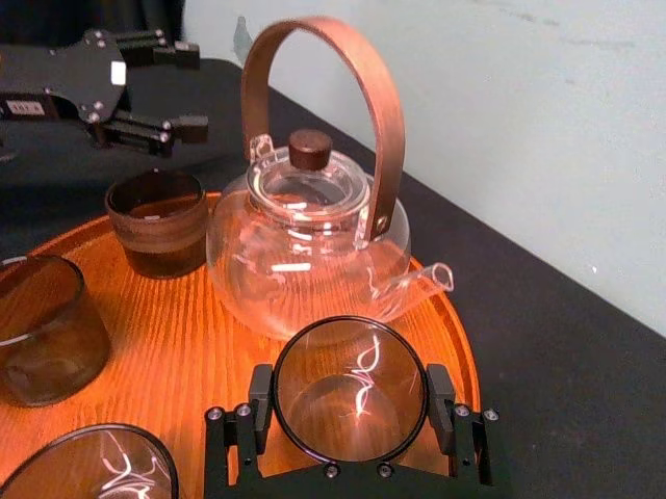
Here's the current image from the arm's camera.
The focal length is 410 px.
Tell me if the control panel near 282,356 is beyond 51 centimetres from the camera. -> not in view
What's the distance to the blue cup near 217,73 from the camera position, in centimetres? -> no blue cup in view
